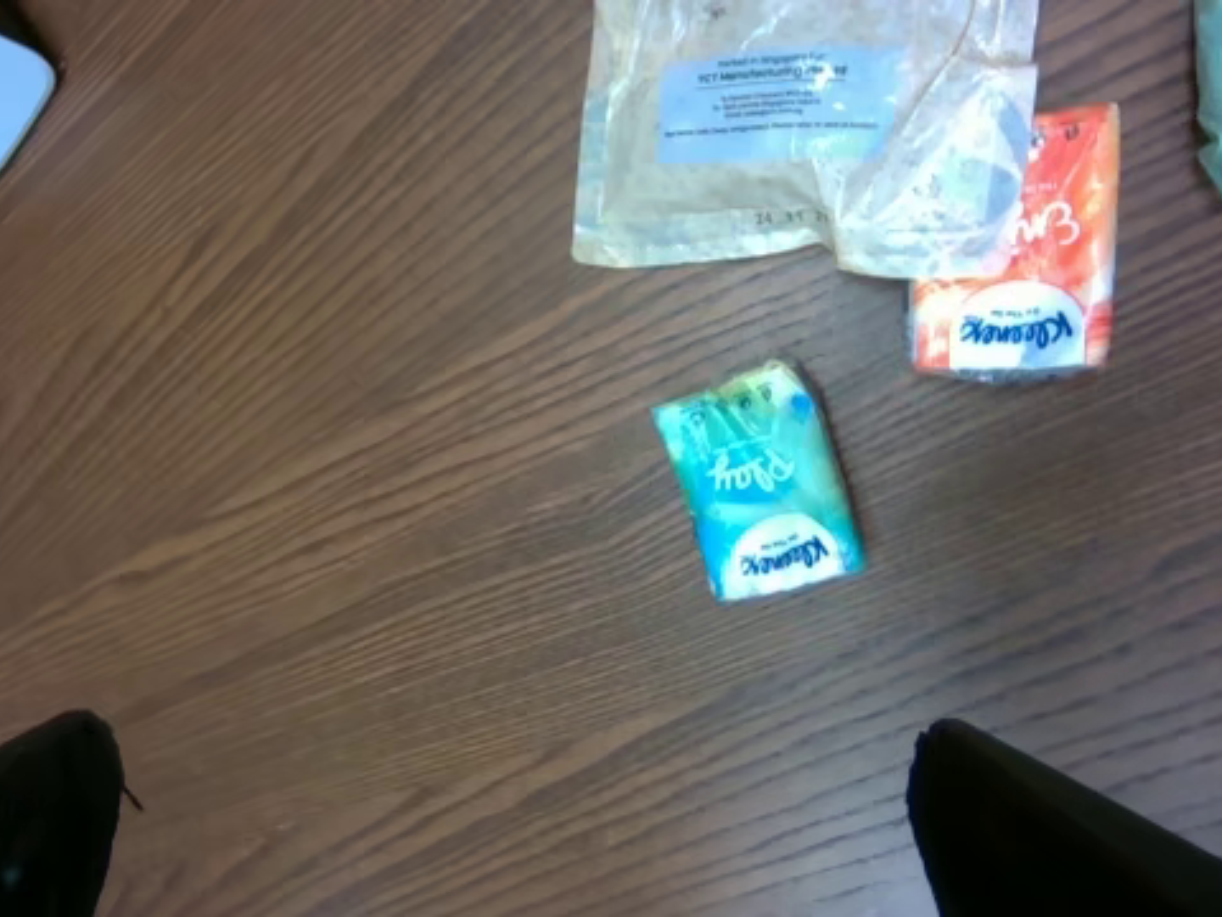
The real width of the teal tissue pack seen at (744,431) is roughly 48 mm.
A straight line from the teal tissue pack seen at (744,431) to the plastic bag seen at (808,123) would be 97 mm long.
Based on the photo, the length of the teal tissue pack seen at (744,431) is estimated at 72 mm.
